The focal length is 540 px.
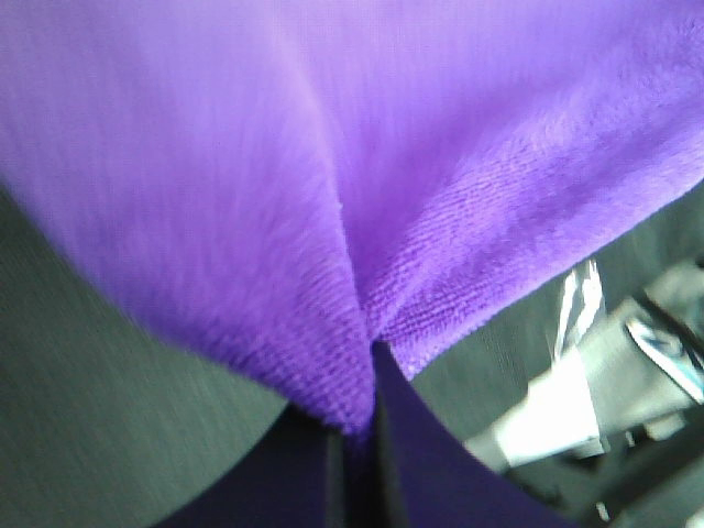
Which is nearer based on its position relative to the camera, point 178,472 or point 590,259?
point 178,472

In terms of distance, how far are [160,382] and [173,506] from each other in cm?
5.1

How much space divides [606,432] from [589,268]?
0.110 m

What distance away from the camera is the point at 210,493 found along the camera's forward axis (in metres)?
0.066

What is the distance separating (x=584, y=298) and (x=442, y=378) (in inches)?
4.05

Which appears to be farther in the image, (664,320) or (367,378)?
(664,320)

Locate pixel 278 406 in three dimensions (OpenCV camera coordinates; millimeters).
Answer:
(-29, 69, 225)

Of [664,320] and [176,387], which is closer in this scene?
[176,387]

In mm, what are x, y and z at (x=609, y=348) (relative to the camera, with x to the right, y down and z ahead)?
(155, 65, 327)

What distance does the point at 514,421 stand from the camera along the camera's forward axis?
0.297m

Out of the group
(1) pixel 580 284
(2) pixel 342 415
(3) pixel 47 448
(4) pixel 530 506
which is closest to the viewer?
(4) pixel 530 506

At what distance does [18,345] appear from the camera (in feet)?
0.578

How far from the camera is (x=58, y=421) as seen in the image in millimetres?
185

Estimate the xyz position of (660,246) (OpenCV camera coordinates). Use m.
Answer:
(0.190, 0.004, 0.336)

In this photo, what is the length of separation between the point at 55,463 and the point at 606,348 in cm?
28.9

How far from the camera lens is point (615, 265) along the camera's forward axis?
1.042 feet

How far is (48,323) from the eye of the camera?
0.588 feet

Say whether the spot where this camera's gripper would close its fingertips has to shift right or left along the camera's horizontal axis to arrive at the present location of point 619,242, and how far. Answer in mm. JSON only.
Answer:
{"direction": "right", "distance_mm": 156}

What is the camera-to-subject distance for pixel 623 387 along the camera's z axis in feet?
1.113

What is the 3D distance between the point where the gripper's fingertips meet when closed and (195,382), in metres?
0.106

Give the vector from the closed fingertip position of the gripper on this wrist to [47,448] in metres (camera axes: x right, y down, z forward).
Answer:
(-0.102, 0.039, 0.064)

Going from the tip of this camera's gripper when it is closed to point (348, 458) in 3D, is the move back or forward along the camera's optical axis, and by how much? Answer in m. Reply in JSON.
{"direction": "back", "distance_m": 0.036}

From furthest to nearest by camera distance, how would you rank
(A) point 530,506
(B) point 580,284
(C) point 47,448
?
(B) point 580,284 > (C) point 47,448 > (A) point 530,506

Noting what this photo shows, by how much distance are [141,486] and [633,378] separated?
0.290 metres

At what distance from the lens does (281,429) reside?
0.082 m

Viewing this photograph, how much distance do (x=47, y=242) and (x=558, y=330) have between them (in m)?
0.252

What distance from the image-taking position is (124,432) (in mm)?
197
